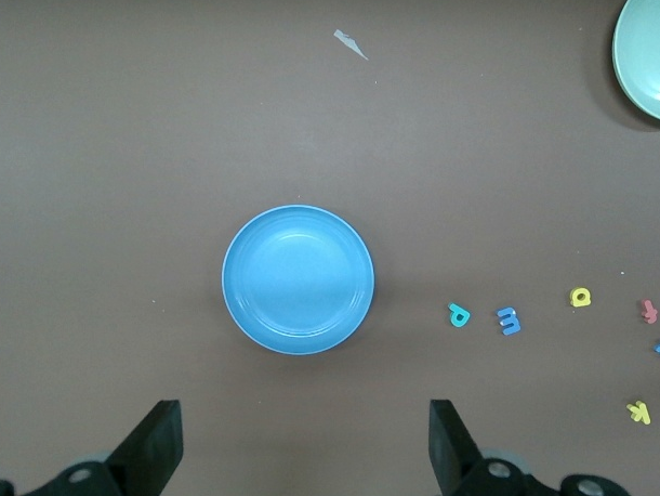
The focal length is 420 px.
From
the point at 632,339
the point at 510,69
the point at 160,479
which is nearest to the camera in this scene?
the point at 160,479

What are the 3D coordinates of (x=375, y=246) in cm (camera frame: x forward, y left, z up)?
(56.3, -6.2, 0.2)

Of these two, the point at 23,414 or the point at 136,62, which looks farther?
the point at 23,414

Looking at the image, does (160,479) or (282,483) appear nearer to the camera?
(160,479)

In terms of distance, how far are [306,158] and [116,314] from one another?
338 millimetres

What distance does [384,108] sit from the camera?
545 mm

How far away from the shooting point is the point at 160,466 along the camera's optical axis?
0.433 ft

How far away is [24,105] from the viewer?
0.549m

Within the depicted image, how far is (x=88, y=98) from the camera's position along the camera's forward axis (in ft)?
1.796

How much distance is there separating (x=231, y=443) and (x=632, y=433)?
0.571m

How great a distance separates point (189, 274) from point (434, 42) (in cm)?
44.2

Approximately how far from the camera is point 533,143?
54.7 centimetres

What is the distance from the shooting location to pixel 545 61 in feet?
1.757

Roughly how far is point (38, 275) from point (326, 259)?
0.396 metres

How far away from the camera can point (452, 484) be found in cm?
11.9

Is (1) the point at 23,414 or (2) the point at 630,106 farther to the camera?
(1) the point at 23,414

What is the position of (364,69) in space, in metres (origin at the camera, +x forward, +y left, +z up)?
(0.540, -0.044, 0.229)

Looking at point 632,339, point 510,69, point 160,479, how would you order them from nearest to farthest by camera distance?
point 160,479 < point 510,69 < point 632,339

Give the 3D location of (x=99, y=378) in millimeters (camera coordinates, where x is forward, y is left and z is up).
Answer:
(587, 325, -184)

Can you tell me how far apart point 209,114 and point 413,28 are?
0.285 m

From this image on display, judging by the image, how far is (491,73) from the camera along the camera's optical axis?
538mm

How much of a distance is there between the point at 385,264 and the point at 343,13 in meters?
0.328

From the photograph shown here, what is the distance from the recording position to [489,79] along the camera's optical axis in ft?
1.768
